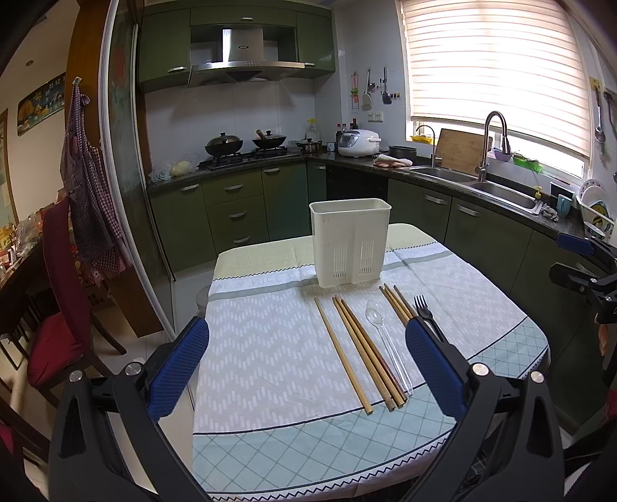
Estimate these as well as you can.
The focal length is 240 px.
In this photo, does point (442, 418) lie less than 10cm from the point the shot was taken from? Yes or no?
no
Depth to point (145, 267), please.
That's 100.3cm.
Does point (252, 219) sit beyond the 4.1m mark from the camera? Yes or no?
no
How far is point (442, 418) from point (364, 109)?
Close to 218.7cm.
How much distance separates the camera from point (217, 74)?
140.8cm or so.
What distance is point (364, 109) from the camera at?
Looks like 178.1cm.
